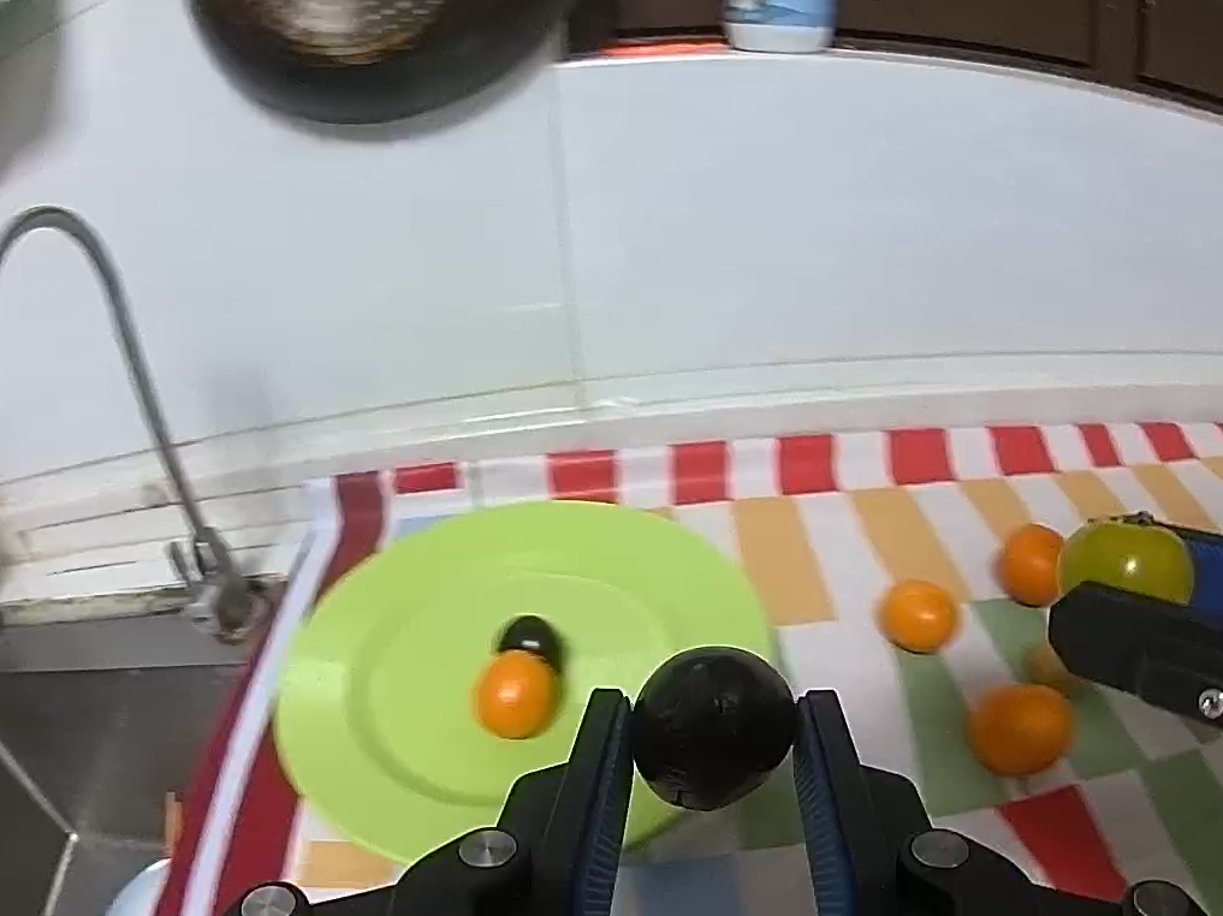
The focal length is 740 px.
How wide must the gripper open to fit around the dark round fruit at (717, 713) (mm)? 28mm
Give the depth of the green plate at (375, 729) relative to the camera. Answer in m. 0.284m
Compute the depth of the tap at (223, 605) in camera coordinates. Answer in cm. 34.0cm
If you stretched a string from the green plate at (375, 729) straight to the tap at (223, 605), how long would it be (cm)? 14.3cm
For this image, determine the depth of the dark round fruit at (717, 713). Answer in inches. 4.4in
